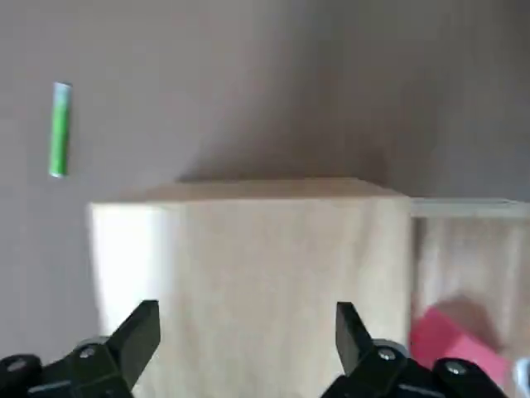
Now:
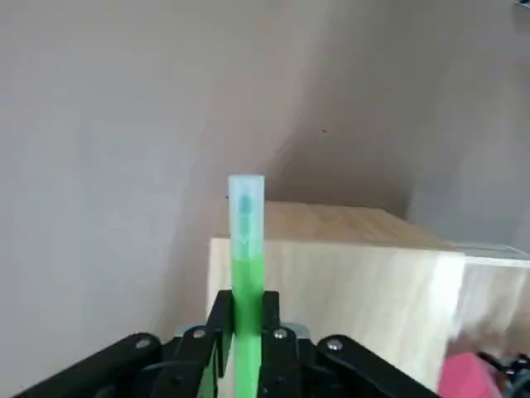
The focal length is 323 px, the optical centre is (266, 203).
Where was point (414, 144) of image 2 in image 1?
[377, 96]
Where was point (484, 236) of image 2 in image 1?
[485, 195]
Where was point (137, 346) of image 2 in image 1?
on the gripper
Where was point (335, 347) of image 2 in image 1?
on the gripper
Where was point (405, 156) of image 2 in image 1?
[369, 111]
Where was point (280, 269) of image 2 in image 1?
[178, 239]
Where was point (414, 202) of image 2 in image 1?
[389, 164]
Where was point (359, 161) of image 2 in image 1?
[315, 124]
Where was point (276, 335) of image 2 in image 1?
on the gripper
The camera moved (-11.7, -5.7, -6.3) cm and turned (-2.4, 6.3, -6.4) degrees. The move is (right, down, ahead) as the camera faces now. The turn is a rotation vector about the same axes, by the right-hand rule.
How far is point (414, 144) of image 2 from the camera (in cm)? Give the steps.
Match in image 1: (377, 96)
Lens distortion: small
With the camera's turn undone = (377, 96) rotated by (2.4, -6.3, 6.4) degrees = (351, 96)
Disparity in x = 351 - 414 = -63 px
Pixels from centre = 351 - 266 = 85 px
Depth = (focal length × move right - pixels from centre × move ahead) / disparity = (323 × (-11.7) - 85 × (-6.3)) / (-63) = (-3779.1 - (-535.5)) / (-63) = -3243.6 / (-63) = 51.5 cm
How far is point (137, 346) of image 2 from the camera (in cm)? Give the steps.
Match in image 1: it moves with the camera, so can't triangulate
Estimated depth ≈ 10.1 cm
